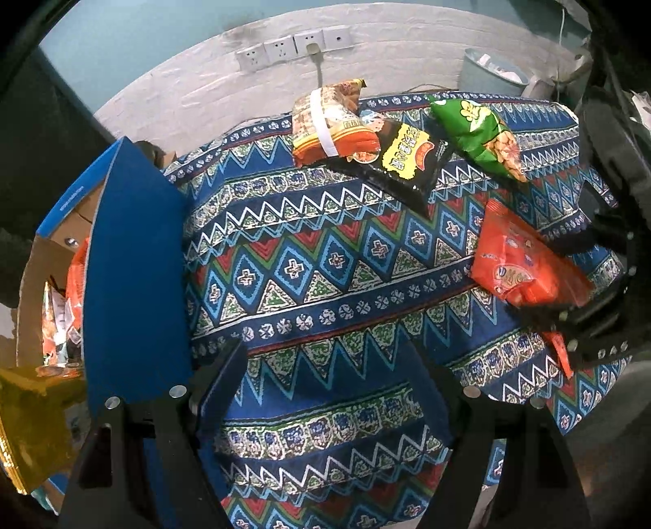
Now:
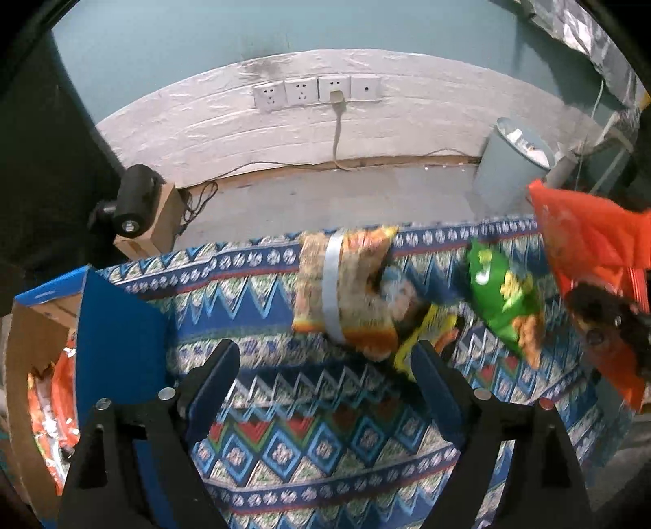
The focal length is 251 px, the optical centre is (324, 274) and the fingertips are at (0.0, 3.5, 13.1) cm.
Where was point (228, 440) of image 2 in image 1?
[238, 262]
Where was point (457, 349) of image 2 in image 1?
[444, 175]
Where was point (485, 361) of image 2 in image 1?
[476, 188]
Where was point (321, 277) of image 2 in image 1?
[309, 106]
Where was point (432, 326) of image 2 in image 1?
[408, 137]
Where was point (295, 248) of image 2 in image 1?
[290, 118]
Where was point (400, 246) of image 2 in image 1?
[374, 106]
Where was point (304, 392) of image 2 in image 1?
[309, 210]
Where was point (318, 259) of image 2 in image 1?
[305, 100]
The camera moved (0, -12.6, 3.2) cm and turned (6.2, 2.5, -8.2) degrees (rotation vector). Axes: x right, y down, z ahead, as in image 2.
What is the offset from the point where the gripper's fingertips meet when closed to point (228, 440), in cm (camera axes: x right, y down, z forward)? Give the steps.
Same point in image 1: (238, 262)
Lens distortion: too large to triangulate
Depth by eye ≈ 15.2 cm
Right of the camera ≈ -7.4 cm
Down from the camera ≈ 12.8 cm
Offset = (right, down, depth) - fingertips = (-7.4, 12.8, 15.2) - (0.0, 3.5, 13.1) = (-7.4, 9.3, 2.1) cm
Would closing now pinch that exact spot? no
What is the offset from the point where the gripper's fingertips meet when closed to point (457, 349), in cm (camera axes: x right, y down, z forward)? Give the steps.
Same point in image 1: (444, 175)
Lens distortion: too large to triangulate
Depth by eye ≈ 19.9 cm
Right of the camera ≈ 12.2 cm
Down from the camera ≈ 6.9 cm
Offset = (right, down, depth) - fingertips = (12.2, 6.9, 19.9) - (0.0, 3.5, 13.1) = (12.2, 3.4, 6.8) cm
Would closing now pinch that exact spot? no
